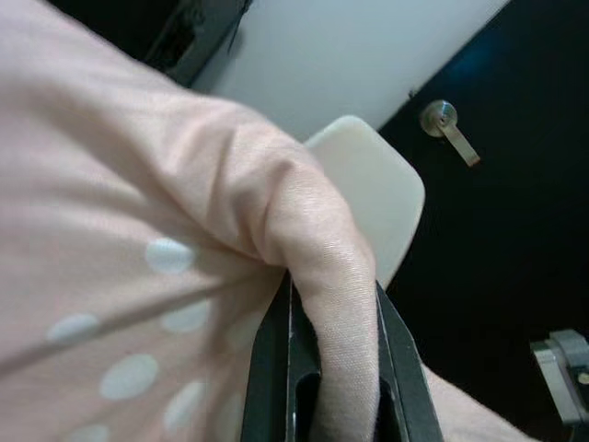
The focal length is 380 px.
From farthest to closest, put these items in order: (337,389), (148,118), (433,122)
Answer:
1. (433,122)
2. (148,118)
3. (337,389)

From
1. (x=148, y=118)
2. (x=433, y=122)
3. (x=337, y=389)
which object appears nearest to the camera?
(x=337, y=389)

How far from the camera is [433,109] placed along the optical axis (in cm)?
78.4

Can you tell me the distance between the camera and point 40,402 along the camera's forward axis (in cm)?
8.6

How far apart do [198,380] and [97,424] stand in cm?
2.5

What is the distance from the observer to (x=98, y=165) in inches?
3.88

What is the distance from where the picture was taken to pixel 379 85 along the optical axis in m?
0.85

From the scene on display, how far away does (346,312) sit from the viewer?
0.225 feet

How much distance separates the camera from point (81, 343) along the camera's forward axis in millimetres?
90

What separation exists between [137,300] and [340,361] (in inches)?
2.29

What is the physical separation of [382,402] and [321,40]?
2.947ft

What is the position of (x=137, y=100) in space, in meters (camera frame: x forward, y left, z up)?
(0.098, 0.042, 0.031)

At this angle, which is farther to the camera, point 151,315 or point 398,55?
point 398,55

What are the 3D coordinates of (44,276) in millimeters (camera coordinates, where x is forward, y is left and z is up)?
(89, 61, -14)

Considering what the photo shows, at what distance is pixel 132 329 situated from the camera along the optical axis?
96 millimetres

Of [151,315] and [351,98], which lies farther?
[351,98]

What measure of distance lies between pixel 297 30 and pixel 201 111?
845 millimetres

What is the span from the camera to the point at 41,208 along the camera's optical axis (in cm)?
9.2

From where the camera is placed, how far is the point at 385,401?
0.06 m

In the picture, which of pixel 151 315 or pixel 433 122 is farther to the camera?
pixel 433 122

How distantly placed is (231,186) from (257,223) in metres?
0.01

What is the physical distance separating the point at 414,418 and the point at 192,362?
63 mm

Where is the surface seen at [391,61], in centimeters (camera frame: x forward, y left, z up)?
(83.6, -21.0, 35.2)
